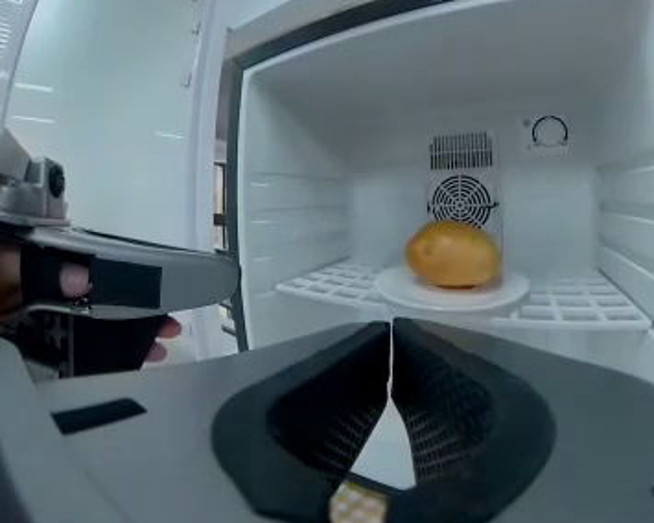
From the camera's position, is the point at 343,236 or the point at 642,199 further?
the point at 343,236

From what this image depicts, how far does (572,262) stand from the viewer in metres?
0.265

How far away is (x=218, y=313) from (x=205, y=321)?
0.297 feet

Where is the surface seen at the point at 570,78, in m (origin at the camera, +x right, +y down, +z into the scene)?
(0.238, -0.172, 0.166)

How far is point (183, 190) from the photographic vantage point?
1462mm

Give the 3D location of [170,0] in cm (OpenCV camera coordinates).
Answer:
(-95.6, -128.7, 104.9)

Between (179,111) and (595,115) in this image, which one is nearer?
(595,115)

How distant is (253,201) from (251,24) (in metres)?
1.691

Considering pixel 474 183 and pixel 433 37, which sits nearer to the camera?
pixel 433 37

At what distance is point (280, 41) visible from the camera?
213mm

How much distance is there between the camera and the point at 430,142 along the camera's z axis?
1.118 ft

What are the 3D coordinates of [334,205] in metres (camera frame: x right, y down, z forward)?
(0.009, -0.080, 0.399)

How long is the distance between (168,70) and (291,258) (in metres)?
1.518

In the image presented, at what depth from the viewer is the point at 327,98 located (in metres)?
0.296

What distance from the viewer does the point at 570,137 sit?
229 millimetres

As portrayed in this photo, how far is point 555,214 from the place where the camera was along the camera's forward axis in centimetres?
26.5

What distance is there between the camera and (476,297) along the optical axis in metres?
0.225

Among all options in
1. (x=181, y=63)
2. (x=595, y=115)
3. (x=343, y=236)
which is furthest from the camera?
(x=181, y=63)

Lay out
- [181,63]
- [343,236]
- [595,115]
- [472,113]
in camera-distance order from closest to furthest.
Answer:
[595,115] → [472,113] → [343,236] → [181,63]

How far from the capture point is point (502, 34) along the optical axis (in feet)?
0.442

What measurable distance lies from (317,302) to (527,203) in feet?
0.997

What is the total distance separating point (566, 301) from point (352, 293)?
20.5 centimetres

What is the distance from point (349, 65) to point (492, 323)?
0.261 metres
